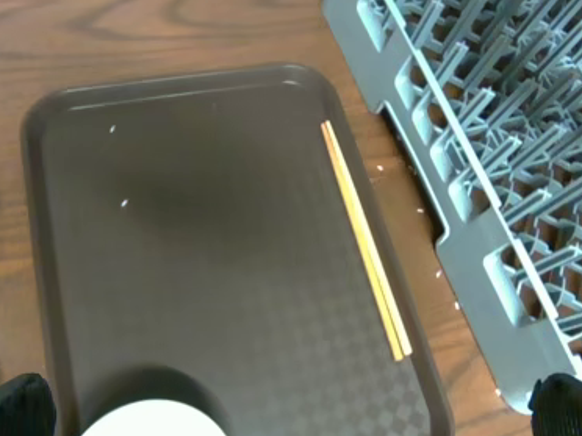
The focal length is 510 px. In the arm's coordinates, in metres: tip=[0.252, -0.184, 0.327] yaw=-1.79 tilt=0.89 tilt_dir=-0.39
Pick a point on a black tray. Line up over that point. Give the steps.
Black tray: pixel (210, 310)
Going straight down, the gripper lands at: (208, 434)
Error right in the picture ≈ -0.004 m
Error up in the picture ≈ 0.099 m
Picture right, in the arm's axes = (cos(yaw), sin(yaw)) = (cos(-1.79), sin(-1.79)) = (-0.217, -0.976)
Picture up, in the arm's axes = (-sin(yaw), cos(yaw)) = (0.976, -0.217)
Move = error right · picture right + error up · picture up = -0.004 · (-0.217, -0.976) + 0.099 · (0.976, -0.217) = (0.097, -0.018) m
New position = tip + move = (0.252, -0.184) + (0.097, -0.018) = (0.349, -0.202) m
Distance to move = √(0.097² + (-0.018)²) = 0.099 m
Lined up to begin with (within 0.02 m)? 0.099 ≥ 0.02, so no
